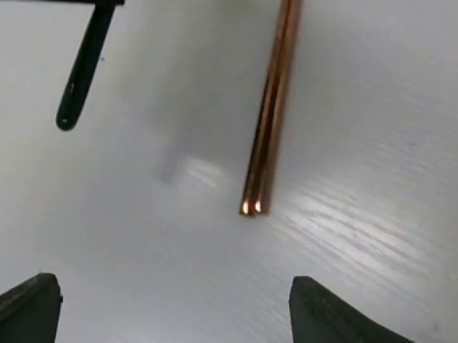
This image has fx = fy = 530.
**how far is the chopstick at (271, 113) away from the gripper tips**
16.3 centimeters

